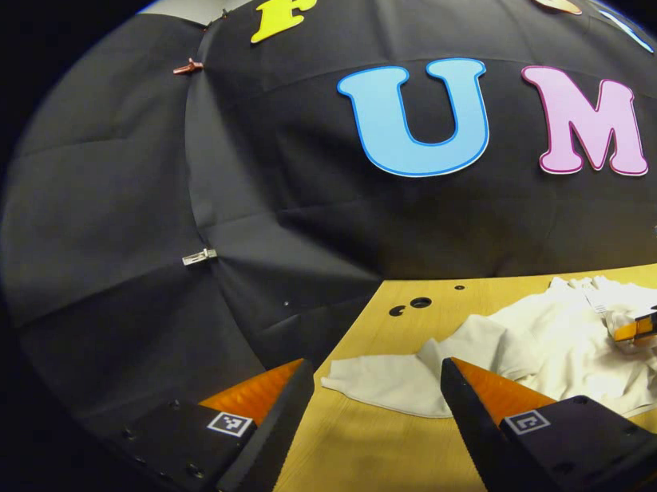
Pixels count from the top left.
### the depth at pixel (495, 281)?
Around 605mm.

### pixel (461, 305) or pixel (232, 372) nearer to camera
Pixel (461, 305).

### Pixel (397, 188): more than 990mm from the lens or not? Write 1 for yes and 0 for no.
0

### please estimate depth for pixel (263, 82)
Around 565mm.

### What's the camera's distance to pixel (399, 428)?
Around 259mm.

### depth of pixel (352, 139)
Around 547mm.

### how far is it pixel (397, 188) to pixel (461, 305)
Around 362mm.

